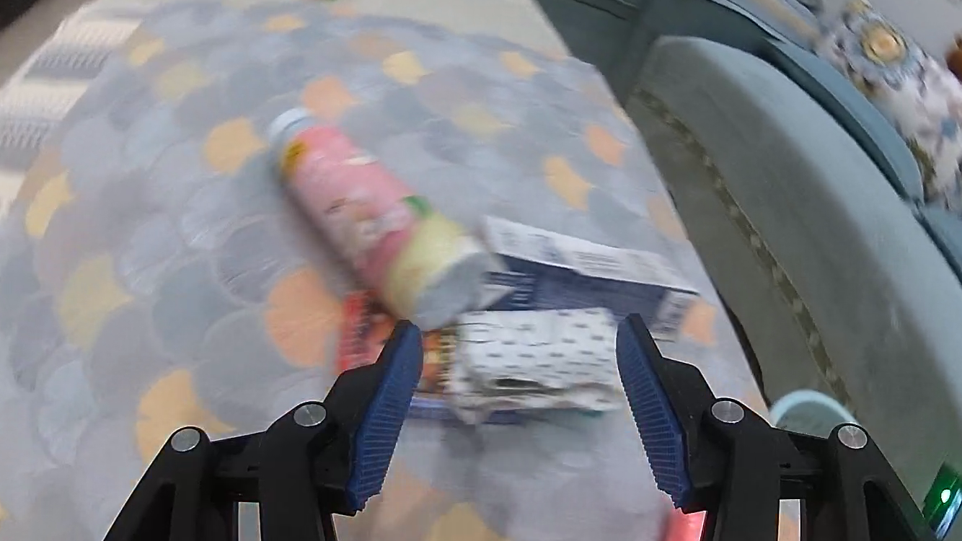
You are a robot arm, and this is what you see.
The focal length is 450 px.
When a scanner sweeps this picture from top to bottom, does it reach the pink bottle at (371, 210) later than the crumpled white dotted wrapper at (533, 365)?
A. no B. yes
A.
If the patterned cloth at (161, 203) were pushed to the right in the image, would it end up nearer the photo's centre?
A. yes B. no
A.
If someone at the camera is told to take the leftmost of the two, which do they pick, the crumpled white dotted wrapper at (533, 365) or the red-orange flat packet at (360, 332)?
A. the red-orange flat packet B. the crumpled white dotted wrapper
A.
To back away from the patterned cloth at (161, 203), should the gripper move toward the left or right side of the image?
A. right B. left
A.
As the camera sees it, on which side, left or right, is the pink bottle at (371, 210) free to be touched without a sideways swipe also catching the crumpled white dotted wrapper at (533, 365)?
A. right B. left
B.
